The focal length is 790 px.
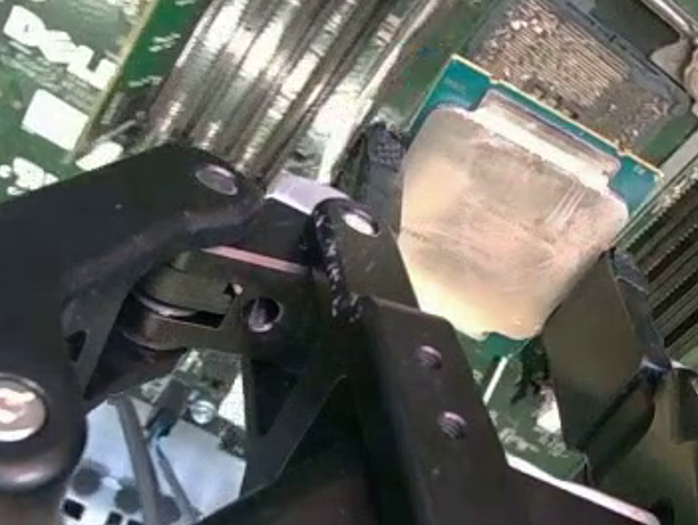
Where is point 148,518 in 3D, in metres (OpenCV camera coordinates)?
(-0.054, 0.070, 0.220)

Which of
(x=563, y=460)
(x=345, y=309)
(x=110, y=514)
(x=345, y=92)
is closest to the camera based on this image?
(x=345, y=309)

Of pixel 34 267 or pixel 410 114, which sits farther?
pixel 410 114

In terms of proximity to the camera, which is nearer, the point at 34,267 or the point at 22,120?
the point at 34,267

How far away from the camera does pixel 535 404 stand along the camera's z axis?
0.220m

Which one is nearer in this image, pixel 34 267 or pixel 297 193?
pixel 34 267

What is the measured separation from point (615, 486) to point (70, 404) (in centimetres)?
7.6

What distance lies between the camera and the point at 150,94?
0.606 feet

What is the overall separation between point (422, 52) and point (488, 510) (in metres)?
0.133

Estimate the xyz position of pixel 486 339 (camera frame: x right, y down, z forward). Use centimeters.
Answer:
(2.8, 1.6, 16.1)

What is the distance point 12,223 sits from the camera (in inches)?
3.30

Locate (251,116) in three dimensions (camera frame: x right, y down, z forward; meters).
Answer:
(-0.023, -0.035, 0.194)

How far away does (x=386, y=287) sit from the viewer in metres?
0.103

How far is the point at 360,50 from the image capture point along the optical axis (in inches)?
7.19

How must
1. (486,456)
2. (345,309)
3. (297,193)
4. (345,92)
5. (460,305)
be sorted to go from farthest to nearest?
(345,92) → (460,305) → (297,193) → (345,309) → (486,456)

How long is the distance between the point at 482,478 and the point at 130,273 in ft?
0.144

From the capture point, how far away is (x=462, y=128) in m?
0.135

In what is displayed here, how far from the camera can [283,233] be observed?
11.5 cm

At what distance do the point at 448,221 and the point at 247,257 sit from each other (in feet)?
0.162

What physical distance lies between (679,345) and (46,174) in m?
0.179

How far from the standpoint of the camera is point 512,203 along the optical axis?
0.141 metres

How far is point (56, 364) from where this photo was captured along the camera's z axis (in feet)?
0.229
